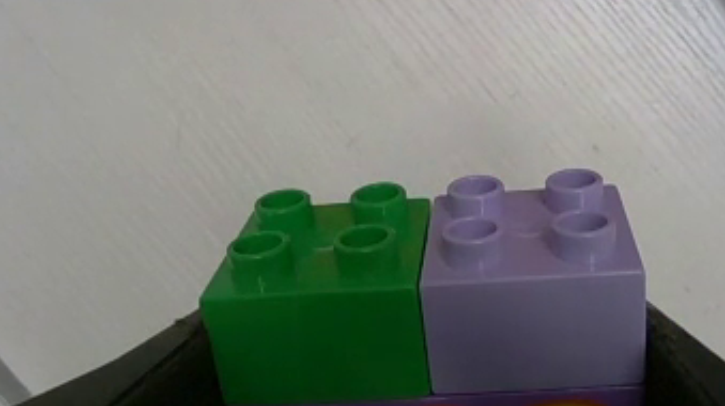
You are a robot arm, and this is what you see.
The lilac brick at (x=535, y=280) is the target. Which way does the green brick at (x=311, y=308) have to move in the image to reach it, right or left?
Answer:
right
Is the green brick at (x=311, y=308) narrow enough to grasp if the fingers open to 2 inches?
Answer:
Yes
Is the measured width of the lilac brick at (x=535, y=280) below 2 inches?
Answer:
Yes
